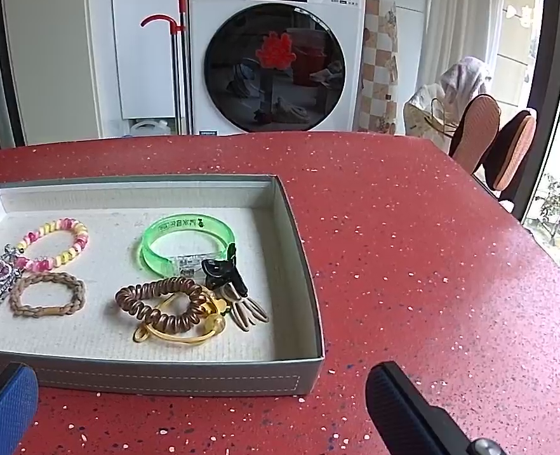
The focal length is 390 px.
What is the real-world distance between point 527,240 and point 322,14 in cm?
109.8

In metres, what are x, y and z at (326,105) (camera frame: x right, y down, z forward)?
(0.181, -0.446, 1.391)

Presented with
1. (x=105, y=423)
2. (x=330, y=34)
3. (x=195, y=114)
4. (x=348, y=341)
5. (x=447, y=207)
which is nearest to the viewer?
(x=105, y=423)

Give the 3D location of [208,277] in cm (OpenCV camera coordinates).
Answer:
(-4.9, 3.5, 26.5)

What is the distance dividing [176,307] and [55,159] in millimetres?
337

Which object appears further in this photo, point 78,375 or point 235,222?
point 235,222

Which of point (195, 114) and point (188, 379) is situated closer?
point (188, 379)

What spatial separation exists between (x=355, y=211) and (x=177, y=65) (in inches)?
35.50

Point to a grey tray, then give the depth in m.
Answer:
[109, 377], 0.187 m

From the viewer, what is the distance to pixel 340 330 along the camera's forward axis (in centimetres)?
26.7

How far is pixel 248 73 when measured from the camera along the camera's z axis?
4.214ft

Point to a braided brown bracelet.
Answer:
[47,295]

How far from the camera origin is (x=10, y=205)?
33.5cm

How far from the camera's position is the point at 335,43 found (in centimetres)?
126.6

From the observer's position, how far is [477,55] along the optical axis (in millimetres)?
1066

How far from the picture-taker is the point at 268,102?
1.355m

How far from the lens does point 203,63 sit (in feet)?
4.067

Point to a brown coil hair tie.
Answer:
(160,303)

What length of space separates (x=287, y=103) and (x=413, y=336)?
3.989ft

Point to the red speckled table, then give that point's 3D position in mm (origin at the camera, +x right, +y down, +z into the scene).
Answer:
(432,266), at (142, 33, 339)

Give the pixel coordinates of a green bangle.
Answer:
(186, 240)

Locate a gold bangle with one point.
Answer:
[180, 334]

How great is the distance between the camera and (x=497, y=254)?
1.197 ft
